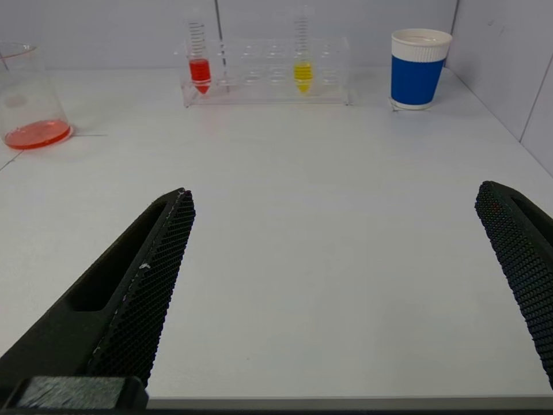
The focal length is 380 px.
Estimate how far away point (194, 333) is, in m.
0.243
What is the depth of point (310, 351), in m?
0.232
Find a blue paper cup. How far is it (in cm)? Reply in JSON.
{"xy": [420, 45], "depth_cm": 45.5}
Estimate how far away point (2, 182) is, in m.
0.384
